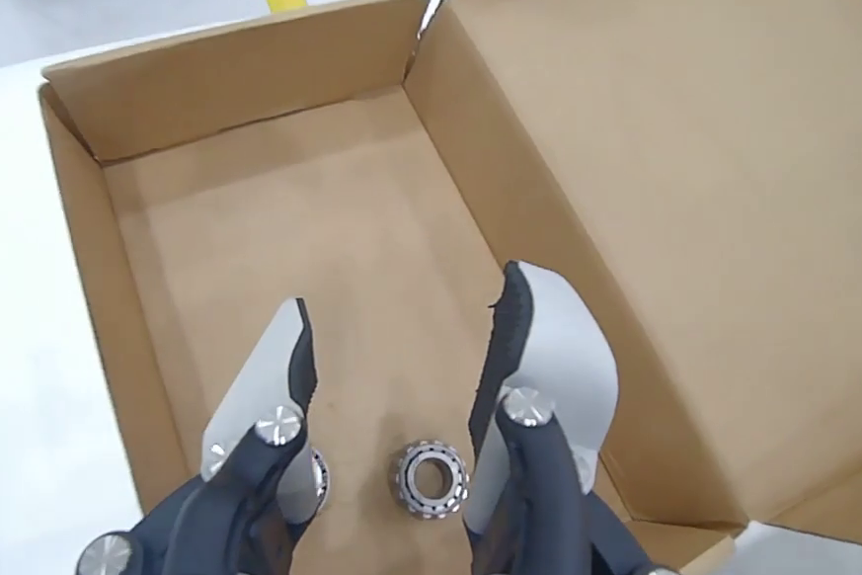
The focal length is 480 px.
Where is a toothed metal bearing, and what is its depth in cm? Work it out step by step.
Pixel: (423, 457)
Edges: (430, 441), (430, 519)
Span in pixels = 519 − 441 = 78 px
Physical span ≈ 3.6 cm
Distance = focal length × physical span ÷ span in pixels = 480 × 3.6 ÷ 78 = 22.2 cm
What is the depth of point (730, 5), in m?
0.238
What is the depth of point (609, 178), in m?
0.226
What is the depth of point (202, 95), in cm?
26.2
